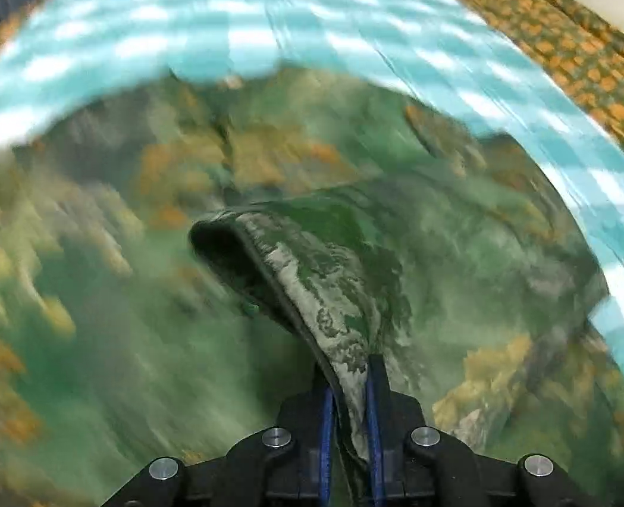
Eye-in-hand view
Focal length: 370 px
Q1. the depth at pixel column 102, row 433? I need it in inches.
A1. 6.3 inches

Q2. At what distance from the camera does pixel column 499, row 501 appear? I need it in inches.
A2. 2.3 inches

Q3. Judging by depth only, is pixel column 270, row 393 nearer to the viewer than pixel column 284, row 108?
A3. yes

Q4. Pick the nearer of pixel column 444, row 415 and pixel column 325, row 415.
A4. pixel column 325, row 415

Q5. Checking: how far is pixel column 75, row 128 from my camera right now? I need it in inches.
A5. 11.4 inches

